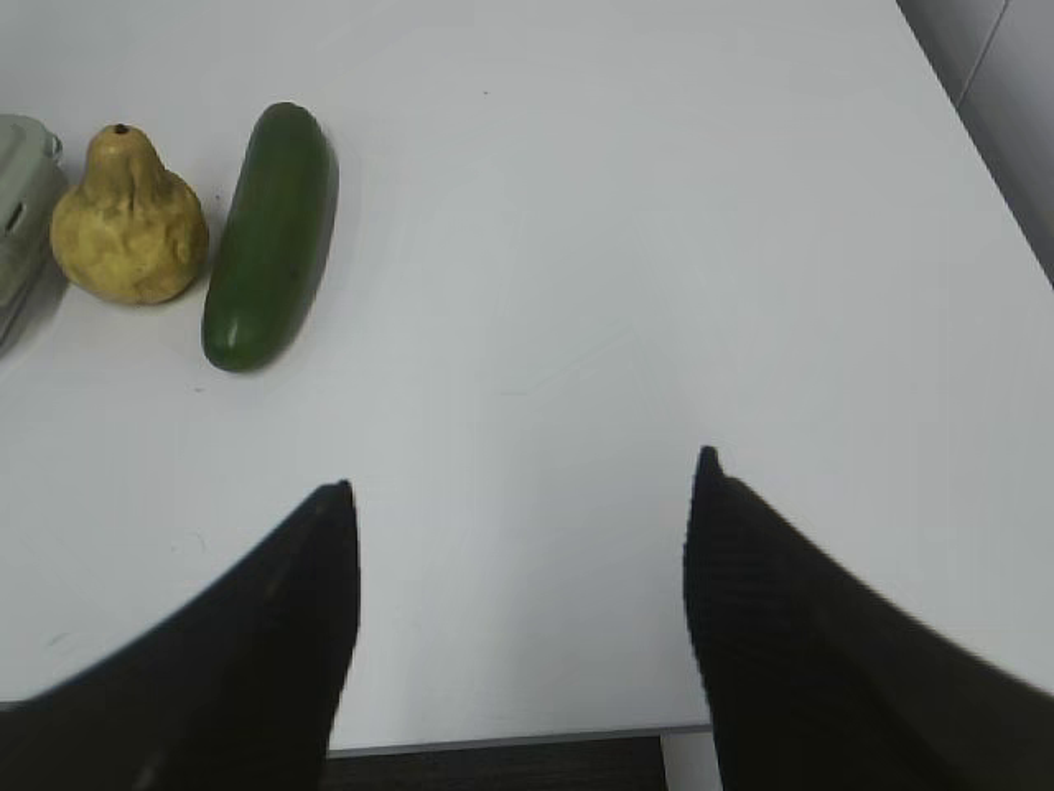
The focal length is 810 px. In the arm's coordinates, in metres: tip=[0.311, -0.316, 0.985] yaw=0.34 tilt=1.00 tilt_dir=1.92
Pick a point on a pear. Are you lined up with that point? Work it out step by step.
Pear: pixel (127, 223)
Where the gripper would land if lowered straight down: (526, 747)
Offset right in the image ≈ -0.183 m
Offset up in the image ≈ 0.225 m
Image right, in the arm's axes = (cos(yaw), sin(yaw)) = (cos(0.34), sin(0.34)) = (0.943, 0.333)
Image up, in the arm's axes = (-sin(yaw), cos(yaw)) = (-0.333, 0.943)
Move = offset right · image right + offset up · image up = -0.183 · (0.943, 0.333) + 0.225 · (-0.333, 0.943) = (-0.247, 0.151) m
Goal = tip + move = (0.311, -0.316) + (-0.247, 0.151) = (0.064, -0.165) m
Length of the move = √((-0.247)² + 0.151²) = 0.289 m
Lined up (within 0.02 m)? 0.289 ≥ 0.02, so no
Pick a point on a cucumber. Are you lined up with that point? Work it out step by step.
Cucumber: pixel (272, 236)
Where the gripper would land if lowered straight down: (526, 747)
Offset right in the image ≈ -0.120 m
Offset up in the image ≈ 0.230 m
Image right, in the arm's axes = (cos(yaw), sin(yaw)) = (cos(0.34), sin(0.34)) = (0.943, 0.333)
Image up, in the arm's axes = (-sin(yaw), cos(yaw)) = (-0.333, 0.943)
Move = offset right · image right + offset up · image up = -0.120 · (0.943, 0.333) + 0.230 · (-0.333, 0.943) = (-0.190, 0.177) m
Goal = tip + move = (0.311, -0.316) + (-0.190, 0.177) = (0.121, -0.139) m
Length of the move = √((-0.190)² + 0.177²) = 0.260 m
Lined up (within 0.02 m)? 0.260 ≥ 0.02, so no
